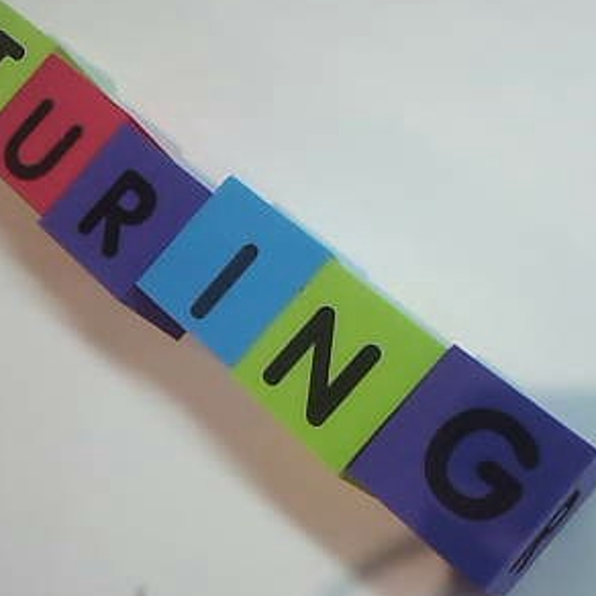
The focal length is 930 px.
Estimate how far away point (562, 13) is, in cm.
35.3
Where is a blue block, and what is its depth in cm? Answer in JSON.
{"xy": [237, 262], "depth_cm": 31.0}
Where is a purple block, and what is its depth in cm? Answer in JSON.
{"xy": [470, 462], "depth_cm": 26.2}
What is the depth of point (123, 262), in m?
0.325
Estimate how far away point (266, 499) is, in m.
0.333
